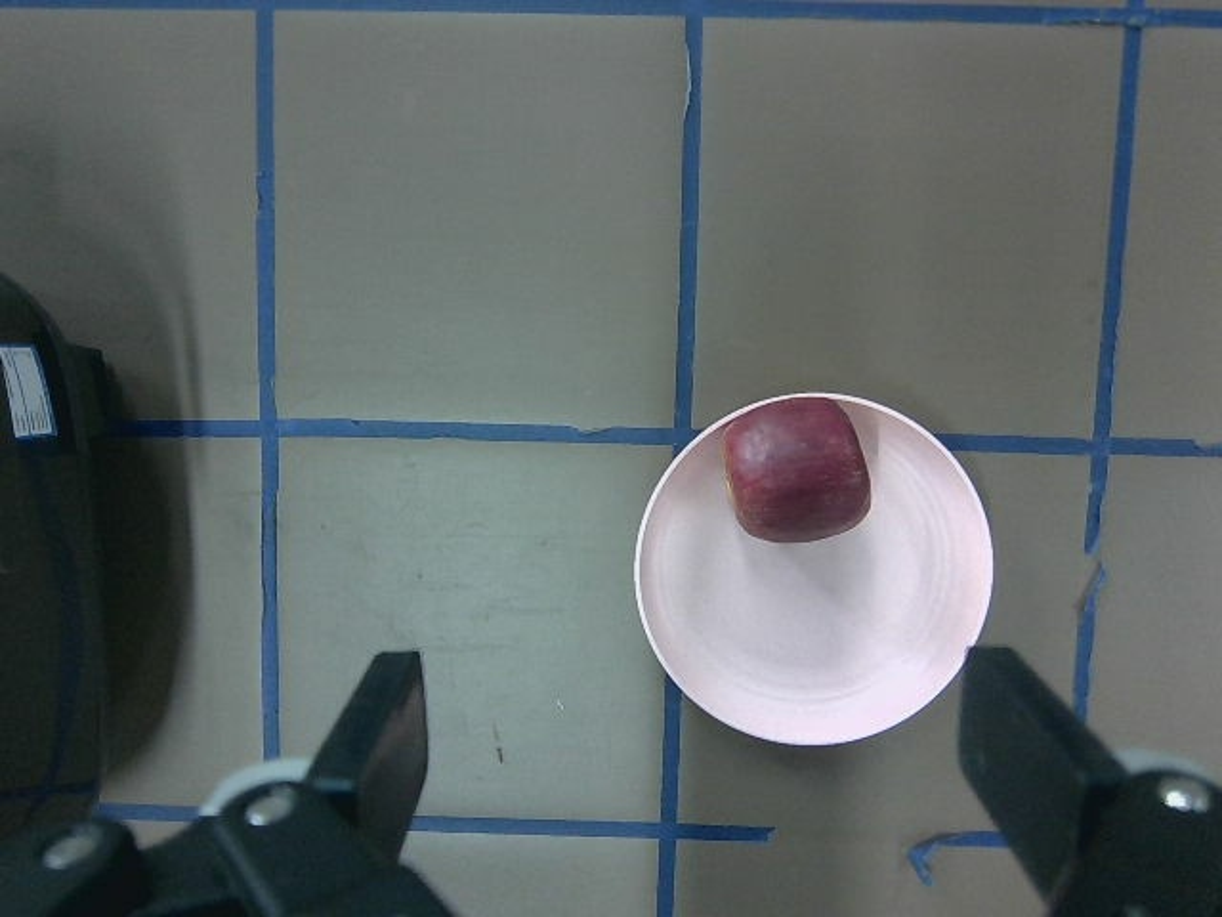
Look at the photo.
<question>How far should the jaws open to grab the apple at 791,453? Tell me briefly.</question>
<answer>Best guess: 6.9 centimetres.</answer>
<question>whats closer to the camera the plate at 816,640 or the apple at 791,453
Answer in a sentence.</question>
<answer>It looks like the apple is nearer.</answer>
